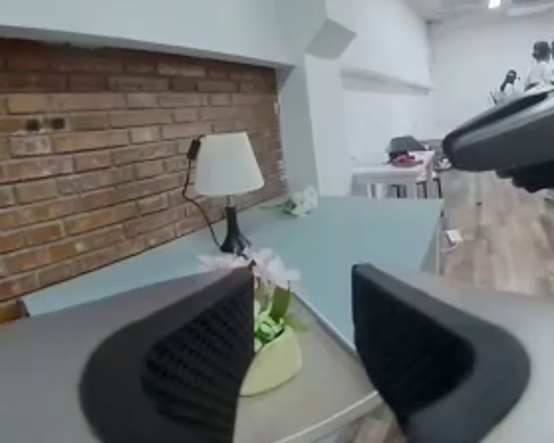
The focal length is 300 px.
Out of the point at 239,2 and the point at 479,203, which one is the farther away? The point at 479,203
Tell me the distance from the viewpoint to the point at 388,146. ~9.6 ft
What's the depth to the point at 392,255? ~2.5 ft
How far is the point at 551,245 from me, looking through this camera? ~5.7 ft
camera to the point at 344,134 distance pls ~5.4 ft
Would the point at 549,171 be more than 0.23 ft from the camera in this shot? Yes
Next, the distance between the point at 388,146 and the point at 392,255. ~8.1 ft
